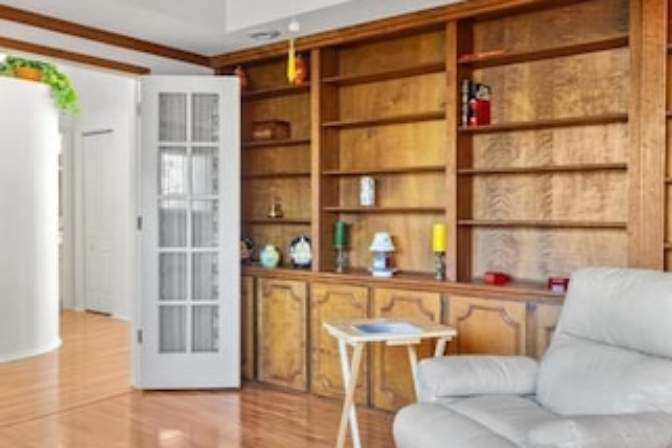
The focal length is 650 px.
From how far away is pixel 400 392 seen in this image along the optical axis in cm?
406

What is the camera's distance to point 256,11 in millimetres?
4062

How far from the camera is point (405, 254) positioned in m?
4.42

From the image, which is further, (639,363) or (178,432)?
(178,432)

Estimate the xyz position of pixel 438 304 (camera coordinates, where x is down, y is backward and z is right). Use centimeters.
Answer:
(47, -386, 58)

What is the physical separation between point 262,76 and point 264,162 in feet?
2.18

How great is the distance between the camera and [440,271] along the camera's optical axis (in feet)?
13.1

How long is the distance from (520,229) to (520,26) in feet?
3.88

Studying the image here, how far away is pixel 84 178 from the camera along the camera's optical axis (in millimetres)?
7724

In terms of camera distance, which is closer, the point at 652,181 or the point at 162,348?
the point at 652,181

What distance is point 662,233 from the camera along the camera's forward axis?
327 cm

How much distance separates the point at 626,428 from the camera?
2170mm

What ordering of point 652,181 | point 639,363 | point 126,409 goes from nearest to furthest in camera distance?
point 639,363
point 652,181
point 126,409

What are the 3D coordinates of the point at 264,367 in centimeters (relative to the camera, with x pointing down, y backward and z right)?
(104, -467, -53)

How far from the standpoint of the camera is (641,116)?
3290 millimetres

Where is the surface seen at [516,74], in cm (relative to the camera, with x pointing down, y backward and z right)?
(-88, -392, 104)

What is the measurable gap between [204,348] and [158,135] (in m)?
1.55

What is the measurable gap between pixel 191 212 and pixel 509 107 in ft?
7.35

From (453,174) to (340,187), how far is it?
3.39 feet

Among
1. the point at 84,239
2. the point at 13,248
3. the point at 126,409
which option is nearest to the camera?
the point at 126,409

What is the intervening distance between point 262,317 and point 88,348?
204 centimetres

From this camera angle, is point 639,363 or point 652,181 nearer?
point 639,363

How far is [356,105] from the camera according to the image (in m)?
4.59
